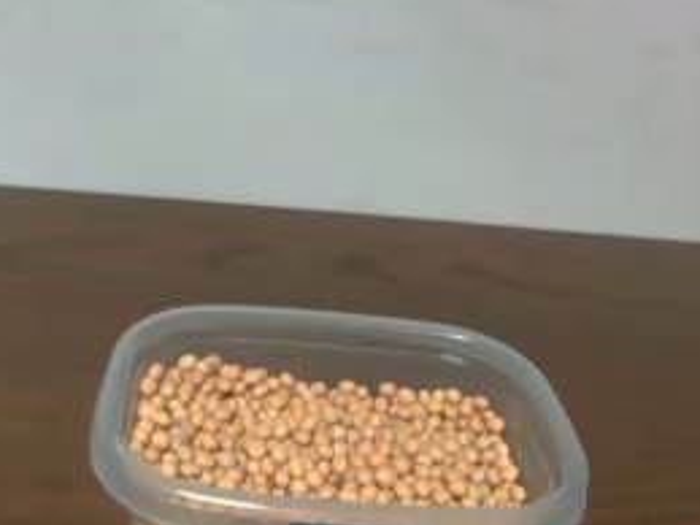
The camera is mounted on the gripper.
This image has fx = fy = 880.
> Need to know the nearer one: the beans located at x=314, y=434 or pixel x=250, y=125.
The beans located at x=314, y=434, it seems.
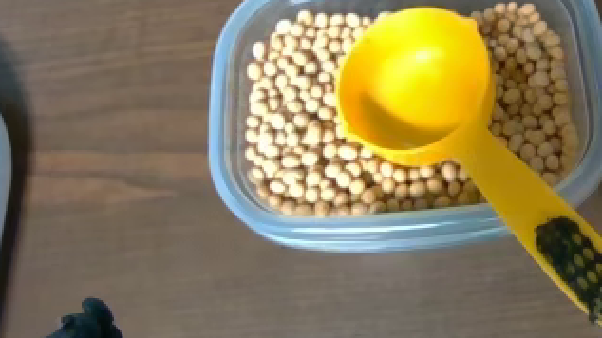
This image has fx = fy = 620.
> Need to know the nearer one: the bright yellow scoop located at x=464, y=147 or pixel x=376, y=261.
The bright yellow scoop located at x=464, y=147, it seems.
